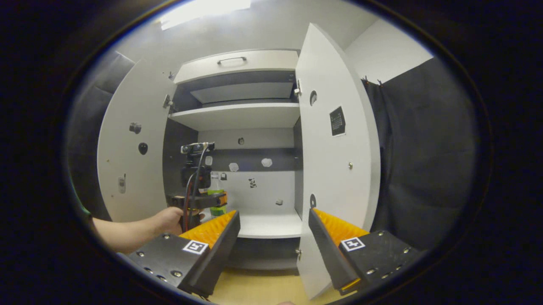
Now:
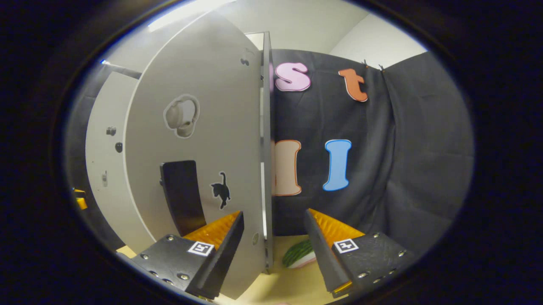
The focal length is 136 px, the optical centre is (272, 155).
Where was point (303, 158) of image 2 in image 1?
hidden
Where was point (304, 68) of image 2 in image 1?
hidden
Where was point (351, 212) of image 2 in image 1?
hidden
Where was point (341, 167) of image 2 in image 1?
hidden
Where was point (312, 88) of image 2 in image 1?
hidden
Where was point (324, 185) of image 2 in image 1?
hidden
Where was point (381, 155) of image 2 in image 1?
[382, 161]
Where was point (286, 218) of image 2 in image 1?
hidden
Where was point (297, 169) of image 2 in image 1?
hidden
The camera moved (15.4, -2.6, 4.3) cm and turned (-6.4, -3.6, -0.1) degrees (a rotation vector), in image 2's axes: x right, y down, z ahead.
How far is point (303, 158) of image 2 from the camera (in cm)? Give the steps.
Match in image 1: hidden, so can't triangulate
Depth by eye: about 66.3 cm
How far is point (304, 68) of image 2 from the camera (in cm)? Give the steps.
Match in image 1: hidden, so can't triangulate
Depth by eye: about 61.3 cm
